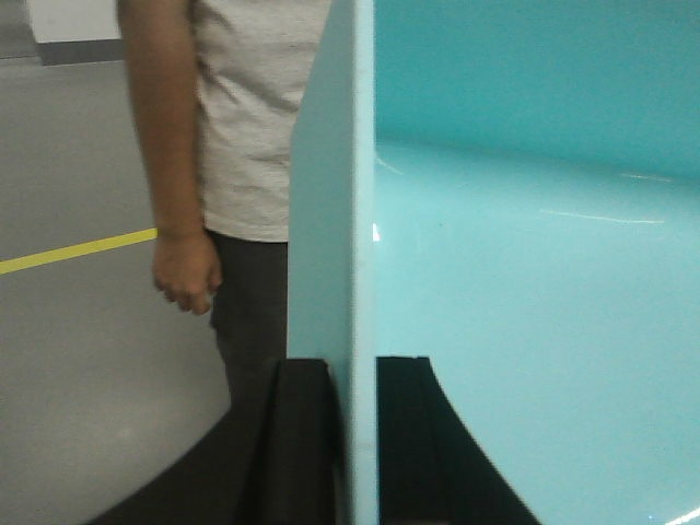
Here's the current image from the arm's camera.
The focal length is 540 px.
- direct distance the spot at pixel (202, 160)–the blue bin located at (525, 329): 54 cm
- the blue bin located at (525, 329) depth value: 23 cm
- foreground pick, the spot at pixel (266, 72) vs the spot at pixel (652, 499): the spot at pixel (652, 499)
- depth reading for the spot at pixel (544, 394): 23 cm
